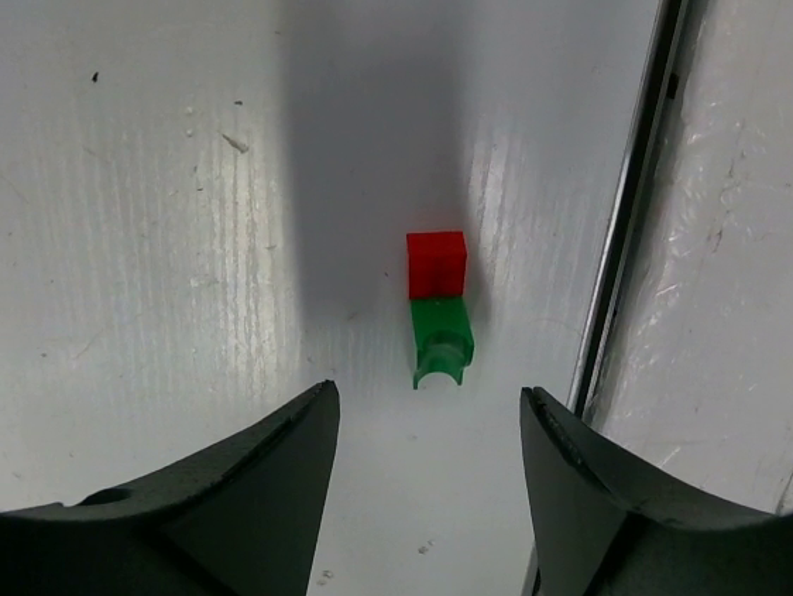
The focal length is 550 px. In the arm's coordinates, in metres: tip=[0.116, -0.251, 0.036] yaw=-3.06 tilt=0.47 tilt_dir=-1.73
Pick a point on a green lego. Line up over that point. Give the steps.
Green lego: at (443, 338)
Spot straight below the gripper: (424, 371)
Error right in the picture: about 0.006 m
Error up in the picture: about 0.013 m
Picture right, in the arm's axes = (cos(yaw), sin(yaw)) = (cos(-3.06), sin(-3.06)) = (-0.997, -0.082)
Picture up, in the arm's axes = (-sin(yaw), cos(yaw)) = (0.082, -0.997)
Move = error right * picture right + error up * picture up = 0.006 * (-0.997, -0.082) + 0.013 * (0.082, -0.997) = (-0.005, -0.013) m
New position = tip + move = (0.116, -0.251) + (-0.005, -0.013) = (0.111, -0.264) m
Distance to move = sqrt((-0.005)^2 + (-0.013)^2) = 0.014 m
Lined up to begin with (within 0.02 m)? 0.014 < 0.02, so yes
